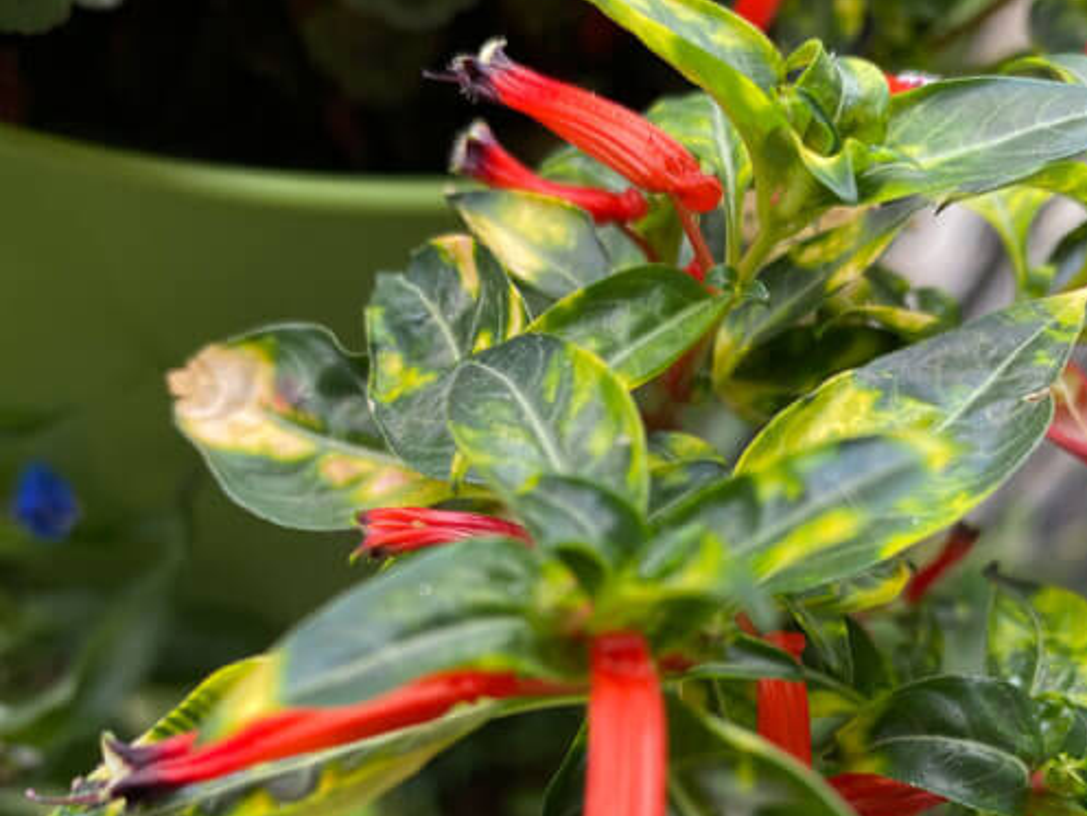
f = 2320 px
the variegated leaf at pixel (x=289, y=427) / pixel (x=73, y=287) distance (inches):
2.8
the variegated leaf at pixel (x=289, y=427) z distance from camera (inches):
6.2
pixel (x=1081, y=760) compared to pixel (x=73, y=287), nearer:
pixel (x=1081, y=760)
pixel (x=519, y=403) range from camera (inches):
5.1
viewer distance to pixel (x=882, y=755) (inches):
5.5
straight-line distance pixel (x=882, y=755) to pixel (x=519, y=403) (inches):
1.2
